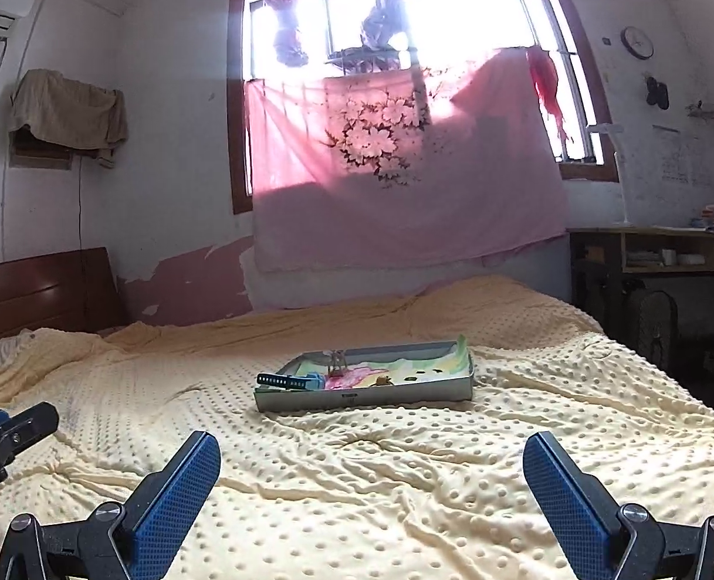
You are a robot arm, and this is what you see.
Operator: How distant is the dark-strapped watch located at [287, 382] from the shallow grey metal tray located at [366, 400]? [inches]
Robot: 5.1 in
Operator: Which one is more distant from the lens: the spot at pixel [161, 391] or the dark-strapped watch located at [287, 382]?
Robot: the spot at pixel [161, 391]
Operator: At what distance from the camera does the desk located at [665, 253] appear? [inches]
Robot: 38.2 in
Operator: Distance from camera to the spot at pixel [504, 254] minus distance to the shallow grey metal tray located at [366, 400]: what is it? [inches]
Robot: 34.8 in
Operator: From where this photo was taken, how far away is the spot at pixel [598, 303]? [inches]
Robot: 45.4 in
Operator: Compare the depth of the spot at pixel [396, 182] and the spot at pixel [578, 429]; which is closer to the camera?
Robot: the spot at pixel [578, 429]
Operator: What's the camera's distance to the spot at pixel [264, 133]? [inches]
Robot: 60.9 in
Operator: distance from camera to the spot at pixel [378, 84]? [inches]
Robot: 56.3 in
